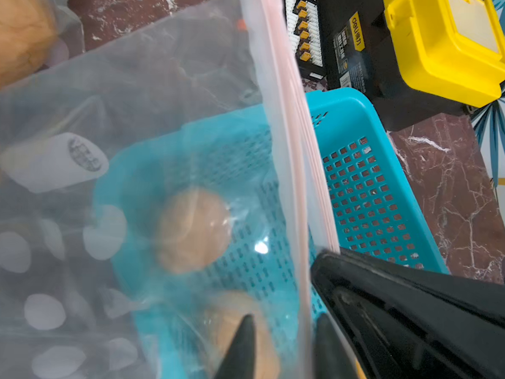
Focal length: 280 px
What is the fingertip distance to the teal basket at (362, 179) (mm)? Answer in JSON. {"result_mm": 244}
